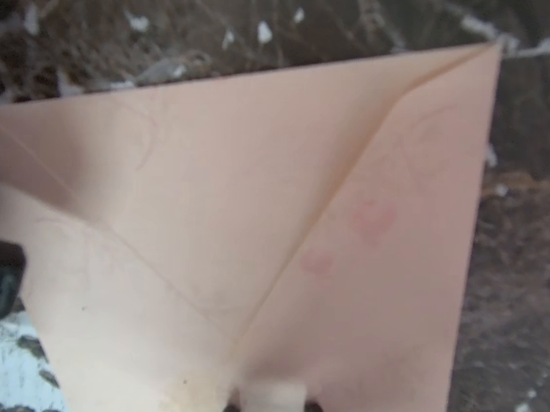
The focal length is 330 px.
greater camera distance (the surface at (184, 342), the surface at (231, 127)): The surface at (184, 342)
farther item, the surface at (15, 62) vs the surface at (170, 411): The surface at (170, 411)
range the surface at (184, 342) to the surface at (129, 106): 57 millimeters
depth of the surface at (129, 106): 66 millimeters
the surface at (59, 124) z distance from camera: 68 millimeters
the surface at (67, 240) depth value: 78 millimeters
